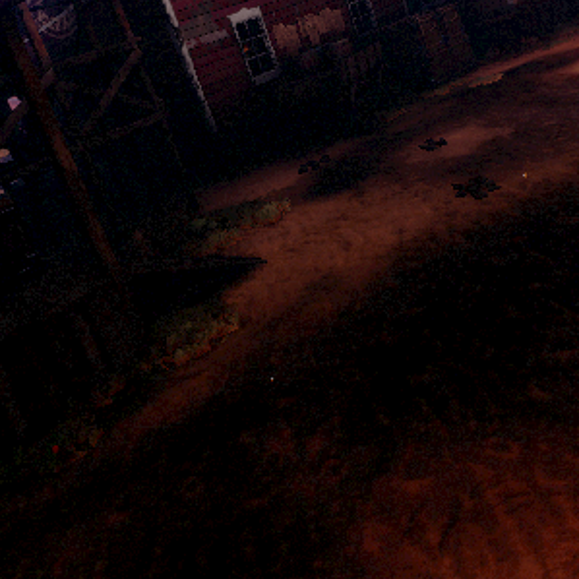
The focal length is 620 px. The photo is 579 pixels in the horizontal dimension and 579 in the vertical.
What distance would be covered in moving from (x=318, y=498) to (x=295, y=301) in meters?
2.81

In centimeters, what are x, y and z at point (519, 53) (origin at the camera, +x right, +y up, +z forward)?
(588, 611, 1529)

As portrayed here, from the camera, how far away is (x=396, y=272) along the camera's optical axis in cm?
629

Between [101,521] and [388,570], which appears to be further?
[101,521]

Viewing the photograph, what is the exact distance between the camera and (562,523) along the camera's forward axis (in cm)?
320

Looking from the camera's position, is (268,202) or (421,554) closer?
(421,554)

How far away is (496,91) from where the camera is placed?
12.4m

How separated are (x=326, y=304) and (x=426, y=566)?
3.11 meters

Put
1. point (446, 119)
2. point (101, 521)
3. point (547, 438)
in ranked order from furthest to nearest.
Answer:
1. point (446, 119)
2. point (101, 521)
3. point (547, 438)

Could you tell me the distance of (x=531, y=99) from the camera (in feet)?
35.6

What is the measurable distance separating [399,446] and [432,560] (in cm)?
87

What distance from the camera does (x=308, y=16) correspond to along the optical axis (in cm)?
1486

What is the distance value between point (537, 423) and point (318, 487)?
52.4 inches

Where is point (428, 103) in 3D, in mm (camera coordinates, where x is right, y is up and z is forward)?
(3121, 4257, 13577)

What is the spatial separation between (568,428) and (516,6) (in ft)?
50.2

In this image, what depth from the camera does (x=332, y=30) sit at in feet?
50.7

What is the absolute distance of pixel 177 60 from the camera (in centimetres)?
1292

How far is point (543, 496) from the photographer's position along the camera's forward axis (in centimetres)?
339

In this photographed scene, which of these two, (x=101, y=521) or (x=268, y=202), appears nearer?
(x=101, y=521)

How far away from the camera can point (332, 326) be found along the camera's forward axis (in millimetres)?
5726

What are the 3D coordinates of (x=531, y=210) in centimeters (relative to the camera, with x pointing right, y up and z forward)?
(251, 88, 653)

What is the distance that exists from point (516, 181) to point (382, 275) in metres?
2.43

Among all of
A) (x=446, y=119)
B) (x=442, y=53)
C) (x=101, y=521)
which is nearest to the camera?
(x=101, y=521)
